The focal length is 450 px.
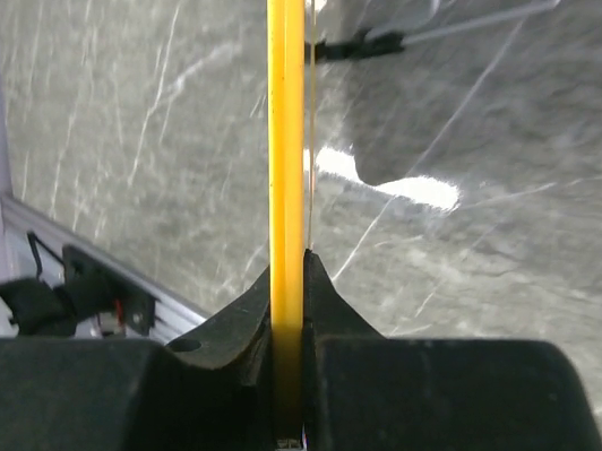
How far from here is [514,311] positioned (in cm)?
33.9

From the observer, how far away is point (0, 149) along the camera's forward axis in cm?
74.0

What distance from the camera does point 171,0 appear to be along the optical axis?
0.44 metres

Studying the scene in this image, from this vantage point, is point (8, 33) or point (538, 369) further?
point (8, 33)

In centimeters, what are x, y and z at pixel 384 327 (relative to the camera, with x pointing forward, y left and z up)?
(41.0, -7.7, -9.3)

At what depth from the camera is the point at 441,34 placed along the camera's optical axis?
0.31 meters

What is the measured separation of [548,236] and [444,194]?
0.08 meters

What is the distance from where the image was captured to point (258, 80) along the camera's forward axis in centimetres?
41.1

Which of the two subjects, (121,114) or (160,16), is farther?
(121,114)

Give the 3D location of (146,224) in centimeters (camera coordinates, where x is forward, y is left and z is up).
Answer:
(56.7, 19.5, 0.2)

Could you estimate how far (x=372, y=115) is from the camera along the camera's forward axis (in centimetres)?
35.8

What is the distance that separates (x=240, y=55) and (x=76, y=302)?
39.4cm

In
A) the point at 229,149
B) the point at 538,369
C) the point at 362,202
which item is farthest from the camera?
the point at 229,149

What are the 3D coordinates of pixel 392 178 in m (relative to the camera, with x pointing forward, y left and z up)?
(0.365, -0.075, 0.039)

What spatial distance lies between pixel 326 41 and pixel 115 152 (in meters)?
0.33

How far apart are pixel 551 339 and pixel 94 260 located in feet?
1.91

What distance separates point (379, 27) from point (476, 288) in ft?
0.72

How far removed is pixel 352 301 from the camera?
422 millimetres

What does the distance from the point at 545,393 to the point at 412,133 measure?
33.1 cm

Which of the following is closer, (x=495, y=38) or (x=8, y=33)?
(x=495, y=38)

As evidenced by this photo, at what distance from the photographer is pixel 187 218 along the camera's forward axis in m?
0.52

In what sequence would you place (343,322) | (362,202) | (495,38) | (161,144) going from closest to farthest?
(343,322), (495,38), (362,202), (161,144)

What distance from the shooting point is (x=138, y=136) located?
0.53 metres
